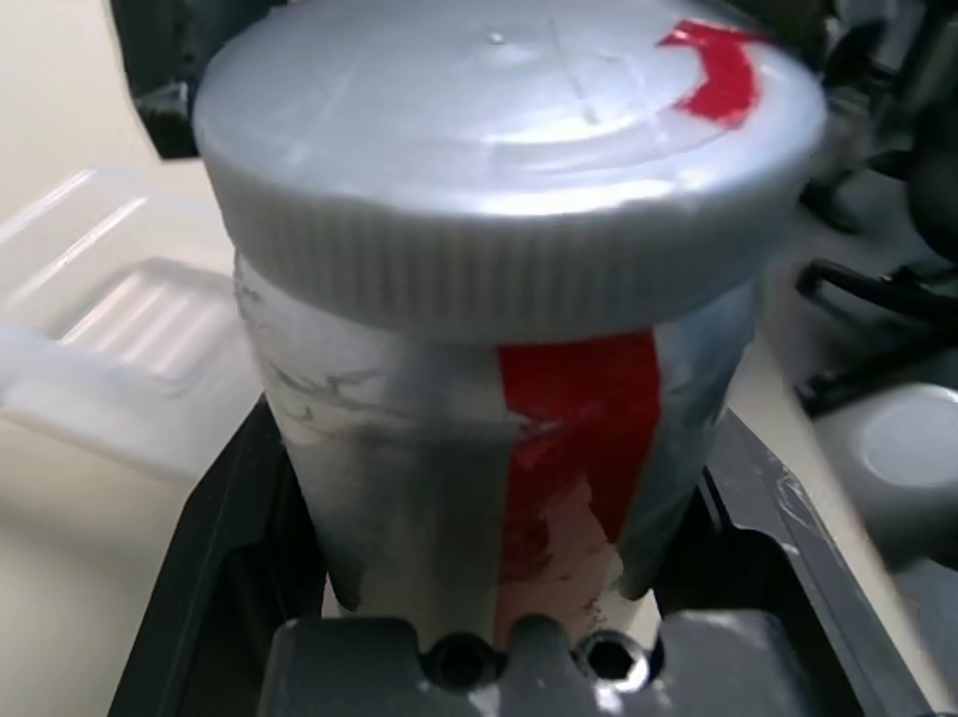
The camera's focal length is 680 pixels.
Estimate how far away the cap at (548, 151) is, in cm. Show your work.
True span ≈ 5.1 cm
Opposite edges: (200, 151), (812, 151)
Span in the image = 812 - 200 = 612 px
Depth = focal length * true span / span in the image = 680 * 5.1 / 612 = 5.7 cm
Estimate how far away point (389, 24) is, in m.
0.069
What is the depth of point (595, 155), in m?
0.053
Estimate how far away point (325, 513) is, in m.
0.081
